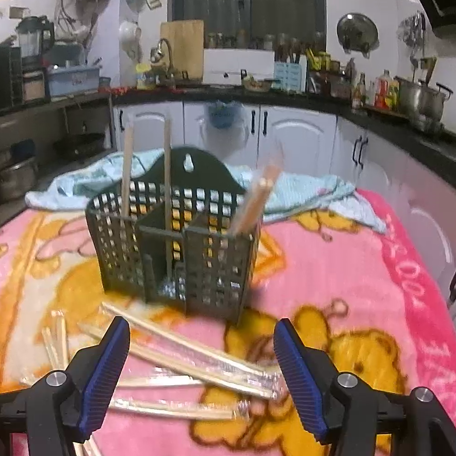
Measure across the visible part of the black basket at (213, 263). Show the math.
Actual size ≈ 17.6 cm
Opposite edges: (153, 302), (194, 147)
Size in the image = sqrt((194 - 153)^2 + (302 - 147)^2) = 160 px
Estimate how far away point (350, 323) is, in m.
0.283
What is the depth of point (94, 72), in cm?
123.8
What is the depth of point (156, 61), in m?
1.429
